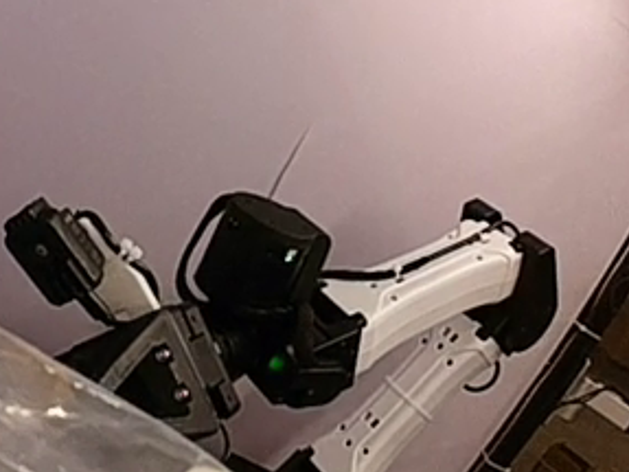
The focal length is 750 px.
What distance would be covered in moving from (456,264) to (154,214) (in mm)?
385

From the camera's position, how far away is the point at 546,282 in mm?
623

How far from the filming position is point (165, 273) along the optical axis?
0.85m

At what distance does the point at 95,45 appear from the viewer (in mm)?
787

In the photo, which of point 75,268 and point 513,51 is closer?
point 75,268

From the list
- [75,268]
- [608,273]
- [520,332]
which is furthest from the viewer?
[608,273]

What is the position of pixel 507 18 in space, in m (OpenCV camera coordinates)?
(0.219, -0.236, 0.797)

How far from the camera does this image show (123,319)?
0.39m

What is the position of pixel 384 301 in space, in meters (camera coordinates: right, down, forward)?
(0.051, 0.048, 0.544)

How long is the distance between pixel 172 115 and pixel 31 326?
1.022ft

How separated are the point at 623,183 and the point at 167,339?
65.8 centimetres

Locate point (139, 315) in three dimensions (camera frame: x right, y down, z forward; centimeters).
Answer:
(-9.4, 4.4, 40.0)

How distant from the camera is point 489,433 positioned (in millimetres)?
924

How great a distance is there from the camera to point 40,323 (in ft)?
2.83

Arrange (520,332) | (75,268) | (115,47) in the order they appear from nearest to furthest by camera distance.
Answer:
(75,268)
(520,332)
(115,47)

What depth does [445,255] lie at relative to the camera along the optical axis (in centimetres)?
59.7

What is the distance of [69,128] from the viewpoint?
807 mm

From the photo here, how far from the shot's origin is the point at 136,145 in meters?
0.81

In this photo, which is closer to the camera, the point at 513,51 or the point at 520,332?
the point at 520,332

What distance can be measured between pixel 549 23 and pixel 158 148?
18.21 inches

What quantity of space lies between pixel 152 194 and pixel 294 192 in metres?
0.16

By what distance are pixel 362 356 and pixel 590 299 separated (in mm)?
466

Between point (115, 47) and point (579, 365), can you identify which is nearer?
point (115, 47)
